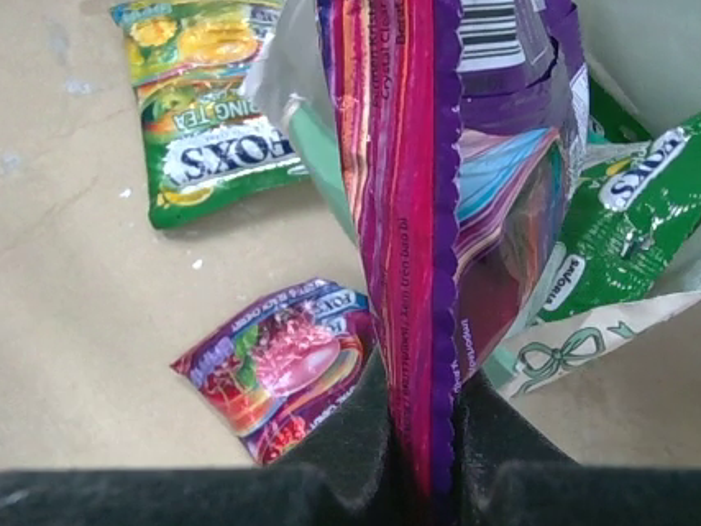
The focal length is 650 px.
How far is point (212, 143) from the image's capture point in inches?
17.11

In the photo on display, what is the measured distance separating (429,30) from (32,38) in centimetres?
49.7

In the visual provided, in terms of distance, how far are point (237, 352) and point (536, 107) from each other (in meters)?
0.305

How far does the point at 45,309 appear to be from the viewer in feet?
1.466

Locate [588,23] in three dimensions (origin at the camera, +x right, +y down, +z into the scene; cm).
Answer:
(13.8, -13.9, 36.2)

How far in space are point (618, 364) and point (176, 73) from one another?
13.63 inches

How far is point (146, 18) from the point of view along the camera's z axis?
17.75 inches

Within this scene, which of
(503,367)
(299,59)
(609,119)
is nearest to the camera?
(503,367)

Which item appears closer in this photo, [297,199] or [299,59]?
[299,59]

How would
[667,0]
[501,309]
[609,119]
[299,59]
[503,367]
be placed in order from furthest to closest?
1. [609,119]
2. [667,0]
3. [299,59]
4. [503,367]
5. [501,309]

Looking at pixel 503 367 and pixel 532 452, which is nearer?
pixel 532 452

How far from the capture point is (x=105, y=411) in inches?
16.86

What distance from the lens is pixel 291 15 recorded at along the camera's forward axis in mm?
206

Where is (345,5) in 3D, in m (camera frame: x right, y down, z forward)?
(0.000, -0.033, 0.085)

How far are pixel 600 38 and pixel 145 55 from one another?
0.957ft

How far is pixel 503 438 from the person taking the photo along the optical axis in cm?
8.6

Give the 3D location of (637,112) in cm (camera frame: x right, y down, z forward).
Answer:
(17.8, -9.3, 38.2)

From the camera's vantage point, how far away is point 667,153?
0.736 ft

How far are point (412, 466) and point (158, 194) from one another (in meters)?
0.384

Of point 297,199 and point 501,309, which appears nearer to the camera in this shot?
point 501,309

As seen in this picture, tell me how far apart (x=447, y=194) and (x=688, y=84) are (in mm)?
315

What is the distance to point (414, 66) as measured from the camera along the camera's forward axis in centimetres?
7.6

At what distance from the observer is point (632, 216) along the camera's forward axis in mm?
216
